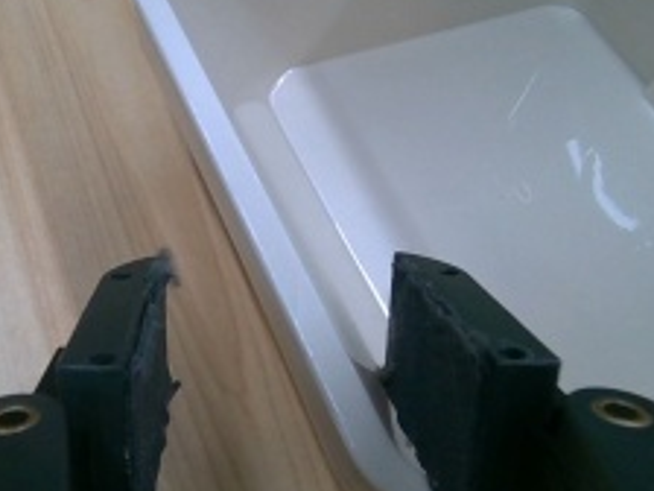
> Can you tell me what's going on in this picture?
Two dark, worn gripper fingers are positioned on either side of the edge of a glossy white tray that sits on a light wooden surface.
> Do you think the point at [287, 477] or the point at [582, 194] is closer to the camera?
The point at [287, 477].
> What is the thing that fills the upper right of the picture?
It is a shiny white tray or shallow bin with a raised rim.
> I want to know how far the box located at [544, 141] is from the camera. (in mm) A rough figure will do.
212 mm.
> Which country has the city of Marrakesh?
Morocco
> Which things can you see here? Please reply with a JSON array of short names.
["white tray", "wooden surface", "black gripper fingers"]
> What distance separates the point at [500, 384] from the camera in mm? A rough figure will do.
75 mm.
